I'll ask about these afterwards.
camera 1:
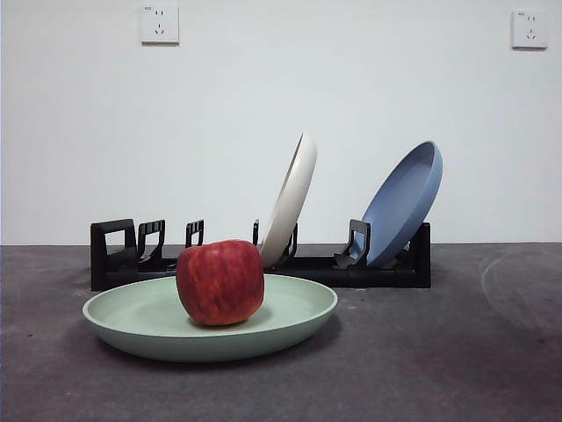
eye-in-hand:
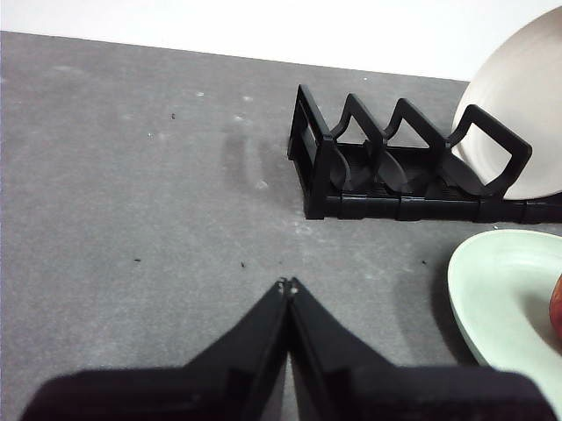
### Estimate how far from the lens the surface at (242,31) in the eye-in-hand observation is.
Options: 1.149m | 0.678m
0.678m

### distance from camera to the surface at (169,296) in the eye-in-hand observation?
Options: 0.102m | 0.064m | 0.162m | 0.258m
0.258m

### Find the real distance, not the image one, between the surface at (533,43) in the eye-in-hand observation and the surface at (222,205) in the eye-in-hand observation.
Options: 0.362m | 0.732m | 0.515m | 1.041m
0.362m

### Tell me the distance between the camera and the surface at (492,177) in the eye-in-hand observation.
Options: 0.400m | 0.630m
0.400m

